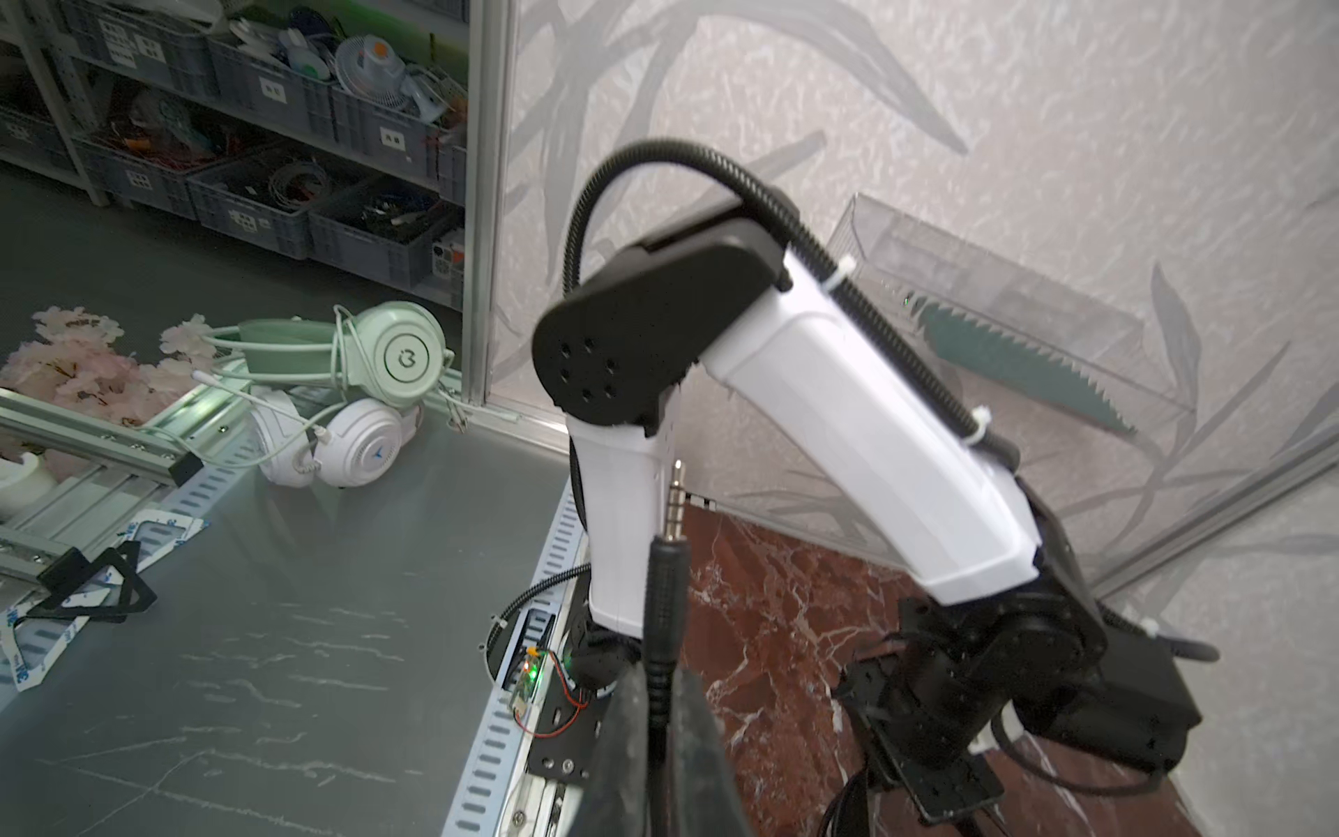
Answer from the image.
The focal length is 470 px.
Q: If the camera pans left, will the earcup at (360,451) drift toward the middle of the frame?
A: Yes.
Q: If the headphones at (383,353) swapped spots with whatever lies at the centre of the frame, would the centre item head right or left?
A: Left.
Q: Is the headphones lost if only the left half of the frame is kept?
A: No.
